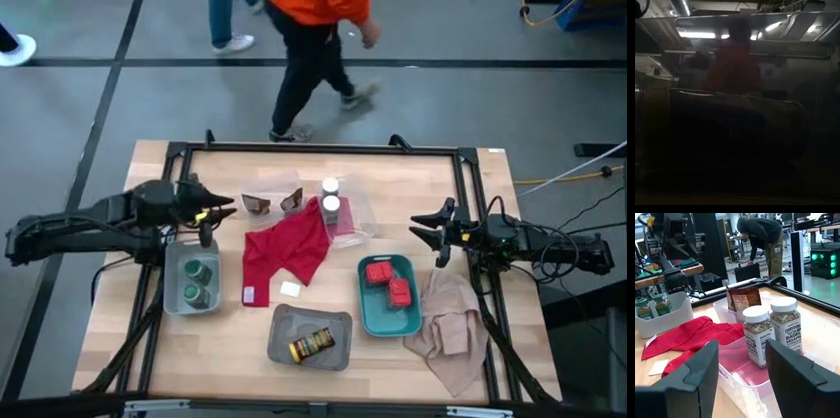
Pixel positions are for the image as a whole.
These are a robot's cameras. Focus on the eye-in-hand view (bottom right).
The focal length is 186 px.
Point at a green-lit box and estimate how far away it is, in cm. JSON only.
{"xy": [823, 257], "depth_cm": 418.0}
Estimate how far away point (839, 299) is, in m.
3.059
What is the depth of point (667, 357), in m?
0.459
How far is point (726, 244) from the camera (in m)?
4.679
